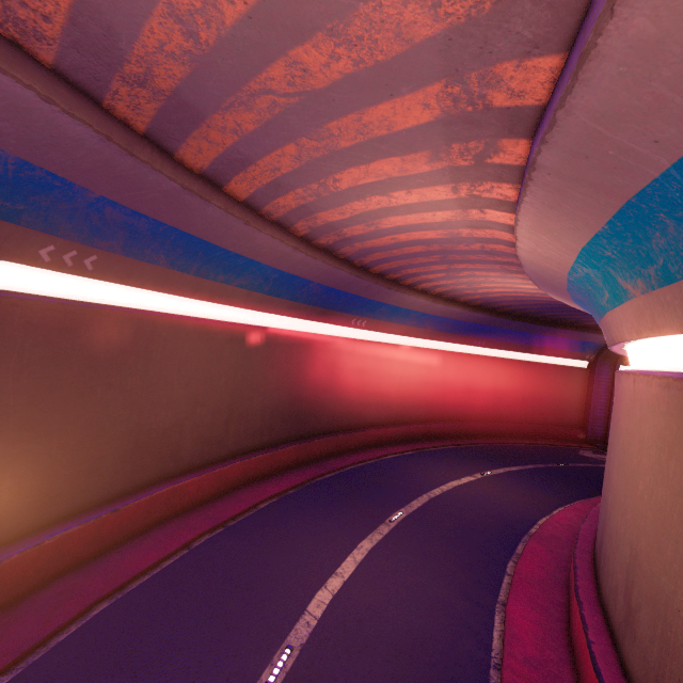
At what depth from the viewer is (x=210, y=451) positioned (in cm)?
1514

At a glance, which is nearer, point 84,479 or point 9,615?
point 9,615

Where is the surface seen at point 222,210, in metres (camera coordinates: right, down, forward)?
(-3.55, -3.90, 10.20)

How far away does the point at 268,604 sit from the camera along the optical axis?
961cm

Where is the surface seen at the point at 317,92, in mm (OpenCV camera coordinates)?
(-440, -4569, 6262)

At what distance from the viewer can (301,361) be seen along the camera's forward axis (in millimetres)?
19906

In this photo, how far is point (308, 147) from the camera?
319 inches

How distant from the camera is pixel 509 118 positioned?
5.80 m

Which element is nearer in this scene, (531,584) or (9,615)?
(9,615)

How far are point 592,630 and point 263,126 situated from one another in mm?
14038

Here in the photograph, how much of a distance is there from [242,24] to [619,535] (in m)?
13.2

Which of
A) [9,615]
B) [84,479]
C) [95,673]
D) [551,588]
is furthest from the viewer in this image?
[551,588]

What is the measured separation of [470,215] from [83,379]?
12598mm

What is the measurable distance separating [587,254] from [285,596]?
39.9ft

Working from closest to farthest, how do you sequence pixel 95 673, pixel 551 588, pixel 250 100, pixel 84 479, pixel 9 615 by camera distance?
pixel 250 100, pixel 95 673, pixel 9 615, pixel 84 479, pixel 551 588

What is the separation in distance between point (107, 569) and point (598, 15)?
49.8 feet

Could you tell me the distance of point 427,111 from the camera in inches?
246

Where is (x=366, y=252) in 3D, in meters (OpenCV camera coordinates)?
(1.19, -4.24, 16.23)

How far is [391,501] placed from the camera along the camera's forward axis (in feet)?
55.5

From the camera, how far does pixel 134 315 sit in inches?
443

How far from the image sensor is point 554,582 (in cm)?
1194

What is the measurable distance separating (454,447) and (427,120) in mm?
26076

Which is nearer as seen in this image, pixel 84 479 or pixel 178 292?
pixel 84 479
